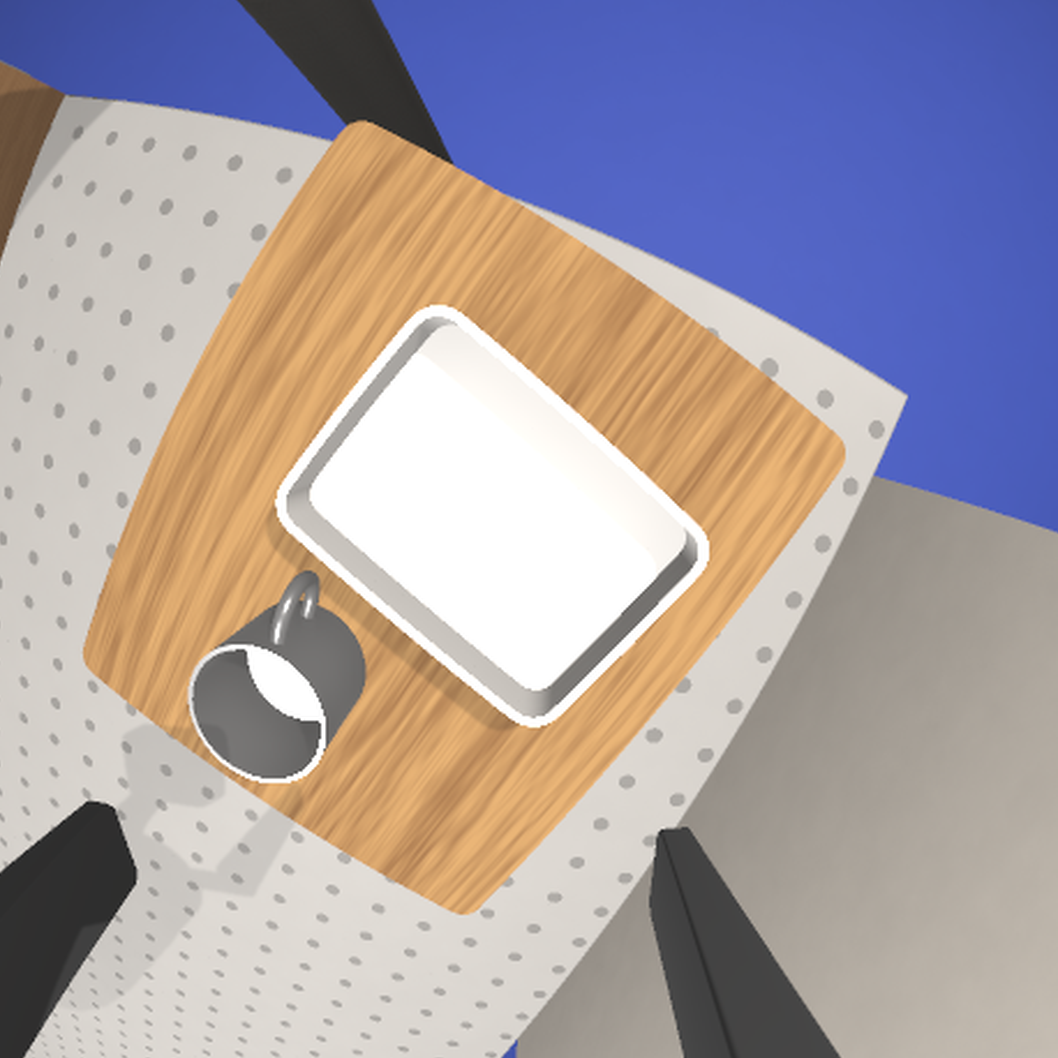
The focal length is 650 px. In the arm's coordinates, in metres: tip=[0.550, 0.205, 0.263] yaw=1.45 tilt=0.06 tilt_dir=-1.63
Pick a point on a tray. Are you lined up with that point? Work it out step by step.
Tray: pixel (488, 518)
Going straight down, the gripper lands at: (515, 512)
Offset right in the image ≈ -0.017 m
Offset up in the image ≈ -0.003 m
Image right, in the arm's axes = (cos(yaw), sin(yaw)) = (cos(1.45), sin(1.45)) = (0.121, 0.993)
Image up, in the arm's axes = (-sin(yaw), cos(yaw)) = (-0.993, 0.121)
Move = offset right × image right + offset up × image up = -0.017 × (0.121, 0.993) + (-0.003) × (-0.993, 0.121) = (0.001, -0.017) m
New position = tip + move = (0.550, 0.205) + (0.001, -0.017) = (0.551, 0.188) m
Distance to move = √(0.001² + (-0.017)²) = 0.017 m
Lined up (within 0.02 m)? 0.017 < 0.02, so yes
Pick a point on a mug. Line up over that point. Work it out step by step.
Mug: pixel (266, 698)
Going straight down, the gripper lands at: (515, 512)
Offset right in the image ≈ -0.182 m
Offset up in the image ≈ -0.132 m
Image right, in the arm's axes = (cos(yaw), sin(yaw)) = (cos(1.45), sin(1.45)) = (0.121, 0.993)
Image up, in the arm's axes = (-sin(yaw), cos(yaw)) = (-0.993, 0.121)
Move = offset right × image right + offset up × image up = -0.182 × (0.121, 0.993) + (-0.132) × (-0.993, 0.121) = (0.109, -0.197) m
New position = tip + move = (0.550, 0.205) + (0.109, -0.197) = (0.659, 0.008) m
Distance to move = √(0.109² + (-0.197)²) = 0.225 m
Lined up before the move (within 0.02 m)? 0.225 ≥ 0.02, so no
